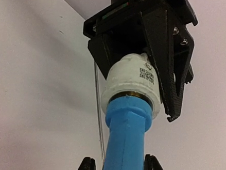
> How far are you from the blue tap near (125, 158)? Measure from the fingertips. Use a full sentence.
The blue tap near (125, 158) lies roughly 1.1 inches from the fingertips.
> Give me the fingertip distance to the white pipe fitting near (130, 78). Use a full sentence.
The gap between the jaw tips and the white pipe fitting near (130, 78) is about 2.0 inches.
